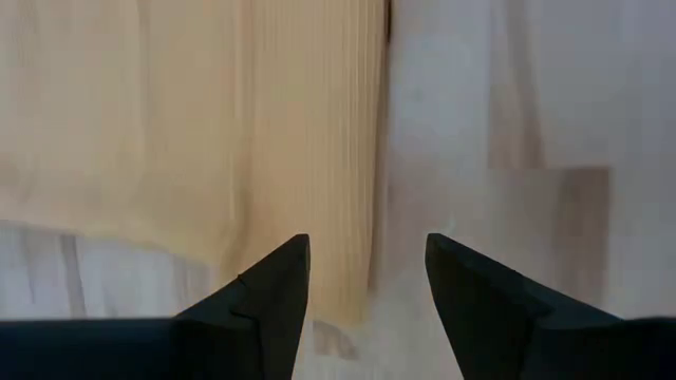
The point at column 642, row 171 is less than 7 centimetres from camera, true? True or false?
false
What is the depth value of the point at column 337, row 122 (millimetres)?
about 173 millimetres
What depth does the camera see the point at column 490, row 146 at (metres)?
about 0.150 metres
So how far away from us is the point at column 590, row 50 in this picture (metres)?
about 0.133 metres
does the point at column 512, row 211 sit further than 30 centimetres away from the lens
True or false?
false
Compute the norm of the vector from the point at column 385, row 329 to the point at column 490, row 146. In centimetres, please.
about 10.5 centimetres
